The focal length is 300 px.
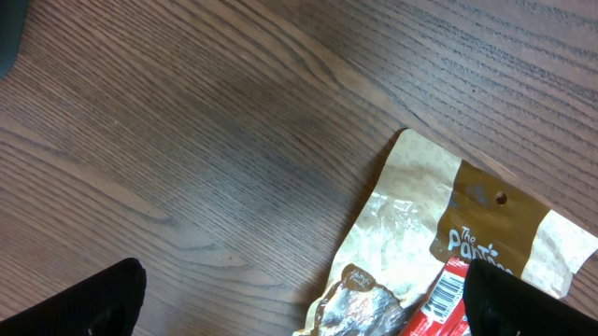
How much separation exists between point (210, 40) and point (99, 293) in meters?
0.158

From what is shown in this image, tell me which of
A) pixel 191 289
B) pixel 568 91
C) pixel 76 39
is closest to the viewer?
pixel 568 91

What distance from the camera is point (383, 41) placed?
0.176 m

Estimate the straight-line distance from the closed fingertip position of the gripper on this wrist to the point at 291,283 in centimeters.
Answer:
15.2

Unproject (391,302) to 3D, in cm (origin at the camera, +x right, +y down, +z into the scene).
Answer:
(6.0, 8.9, 20.2)

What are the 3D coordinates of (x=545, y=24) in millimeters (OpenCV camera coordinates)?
(134, -80, 165)

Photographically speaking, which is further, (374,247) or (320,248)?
(320,248)

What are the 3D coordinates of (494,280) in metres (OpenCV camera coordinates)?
(0.050, 0.029, 0.078)

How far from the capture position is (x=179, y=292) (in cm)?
25.2

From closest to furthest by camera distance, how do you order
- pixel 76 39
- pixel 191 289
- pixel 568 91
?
pixel 568 91
pixel 76 39
pixel 191 289

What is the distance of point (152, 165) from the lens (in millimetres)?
217

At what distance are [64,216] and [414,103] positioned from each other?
0.903 feet

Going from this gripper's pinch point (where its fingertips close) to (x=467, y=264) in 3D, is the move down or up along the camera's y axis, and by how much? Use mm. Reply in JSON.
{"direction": "down", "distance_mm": 24}

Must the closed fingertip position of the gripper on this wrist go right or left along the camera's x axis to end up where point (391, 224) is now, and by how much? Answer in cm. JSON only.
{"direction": "right", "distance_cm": 5.8}

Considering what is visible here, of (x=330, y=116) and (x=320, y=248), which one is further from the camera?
(x=320, y=248)

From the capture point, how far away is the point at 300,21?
0.178 meters

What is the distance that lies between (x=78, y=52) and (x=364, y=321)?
0.871ft

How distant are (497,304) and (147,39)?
0.718 feet

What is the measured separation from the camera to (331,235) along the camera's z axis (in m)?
0.220

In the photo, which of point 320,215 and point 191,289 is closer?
point 320,215

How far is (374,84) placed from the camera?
7.25 inches

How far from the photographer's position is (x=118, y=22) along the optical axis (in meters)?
0.189

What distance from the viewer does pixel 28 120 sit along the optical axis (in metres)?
0.217

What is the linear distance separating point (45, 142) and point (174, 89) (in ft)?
0.369

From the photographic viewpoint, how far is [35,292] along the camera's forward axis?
271mm

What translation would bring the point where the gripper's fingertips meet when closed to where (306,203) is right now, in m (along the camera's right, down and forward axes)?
(0.005, -0.010, 0.119)

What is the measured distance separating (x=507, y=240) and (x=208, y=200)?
202 mm
